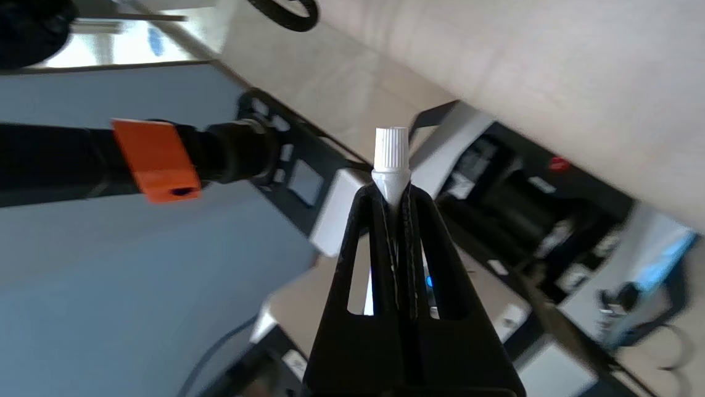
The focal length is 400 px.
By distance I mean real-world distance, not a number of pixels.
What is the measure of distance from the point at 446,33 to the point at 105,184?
1.279 ft

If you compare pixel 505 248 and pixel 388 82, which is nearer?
pixel 505 248

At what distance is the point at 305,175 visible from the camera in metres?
0.59

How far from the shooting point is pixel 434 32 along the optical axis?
0.23m

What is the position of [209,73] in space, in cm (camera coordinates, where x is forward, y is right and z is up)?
(176.1, -63.3, 55.0)

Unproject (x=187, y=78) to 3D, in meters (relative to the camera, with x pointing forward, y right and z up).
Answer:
(1.697, -0.704, 0.512)

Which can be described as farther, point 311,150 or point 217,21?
point 217,21

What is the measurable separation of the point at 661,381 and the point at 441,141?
2.488 ft

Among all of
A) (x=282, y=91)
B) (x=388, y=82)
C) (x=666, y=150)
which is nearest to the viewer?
(x=666, y=150)

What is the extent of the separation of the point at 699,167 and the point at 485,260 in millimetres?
324

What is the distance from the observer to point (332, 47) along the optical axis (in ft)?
4.57

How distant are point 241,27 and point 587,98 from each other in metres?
1.78

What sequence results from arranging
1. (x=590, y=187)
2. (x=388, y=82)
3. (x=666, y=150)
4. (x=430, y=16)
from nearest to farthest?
(x=666, y=150) < (x=430, y=16) < (x=590, y=187) < (x=388, y=82)

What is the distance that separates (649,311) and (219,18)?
189.2cm

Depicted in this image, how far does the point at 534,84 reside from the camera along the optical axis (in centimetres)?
19.5

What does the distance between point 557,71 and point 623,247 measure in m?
0.48

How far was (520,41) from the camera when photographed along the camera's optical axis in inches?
7.68

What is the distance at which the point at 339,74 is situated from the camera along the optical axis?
1401mm

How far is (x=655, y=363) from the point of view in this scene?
882 millimetres

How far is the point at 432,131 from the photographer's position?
88.5cm

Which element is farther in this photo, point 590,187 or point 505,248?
point 590,187

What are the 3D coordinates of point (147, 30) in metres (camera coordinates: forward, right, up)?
(1.920, -0.988, 0.809)

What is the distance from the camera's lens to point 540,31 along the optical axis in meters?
0.19
